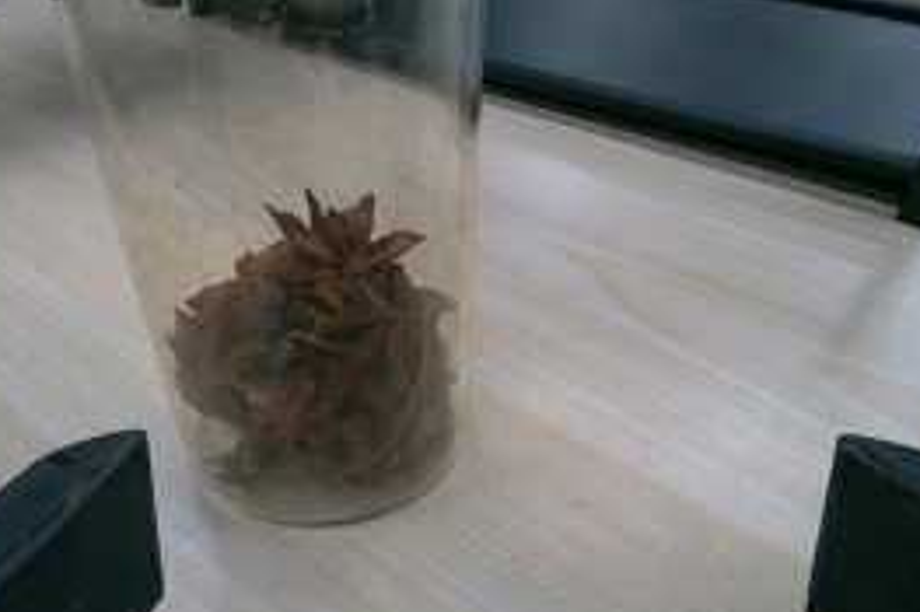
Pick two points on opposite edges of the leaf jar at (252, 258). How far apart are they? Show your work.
Real span ≈ 6.0 cm
Edge pixels: (131, 258), (470, 258)
Span in pixels = 470 − 131 = 339 px
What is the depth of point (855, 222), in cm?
25.2
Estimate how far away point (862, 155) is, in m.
0.254
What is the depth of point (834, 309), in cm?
21.5
